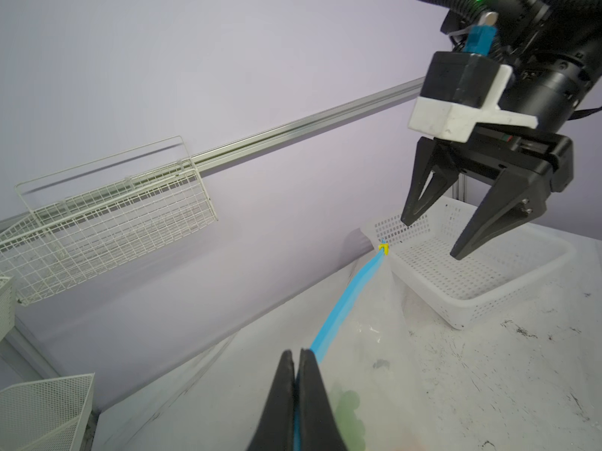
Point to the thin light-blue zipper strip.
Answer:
[346,308]

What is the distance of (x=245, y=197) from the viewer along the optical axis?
0.583m

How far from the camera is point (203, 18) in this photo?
44.0cm

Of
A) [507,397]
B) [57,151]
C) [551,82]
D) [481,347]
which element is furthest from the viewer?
[481,347]

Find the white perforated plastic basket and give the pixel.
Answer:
(491, 282)

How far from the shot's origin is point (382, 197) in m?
0.770

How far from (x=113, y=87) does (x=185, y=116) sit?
0.370 ft

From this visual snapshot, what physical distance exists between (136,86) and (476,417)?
2.359 ft

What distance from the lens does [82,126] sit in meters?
0.413

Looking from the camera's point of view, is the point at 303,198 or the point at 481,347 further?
the point at 303,198

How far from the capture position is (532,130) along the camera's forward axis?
18.6 cm

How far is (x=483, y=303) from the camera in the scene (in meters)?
0.415

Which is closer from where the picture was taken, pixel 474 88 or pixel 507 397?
pixel 474 88

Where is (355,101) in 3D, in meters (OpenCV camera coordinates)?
(0.133, -0.284, 0.618)

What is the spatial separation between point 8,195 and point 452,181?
63.9 cm

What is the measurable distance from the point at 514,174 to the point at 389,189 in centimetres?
60.7

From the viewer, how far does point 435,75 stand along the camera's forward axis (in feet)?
0.516

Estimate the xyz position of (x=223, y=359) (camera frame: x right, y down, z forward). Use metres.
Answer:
(-0.174, 0.281, 0.575)

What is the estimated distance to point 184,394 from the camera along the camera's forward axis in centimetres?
52.4
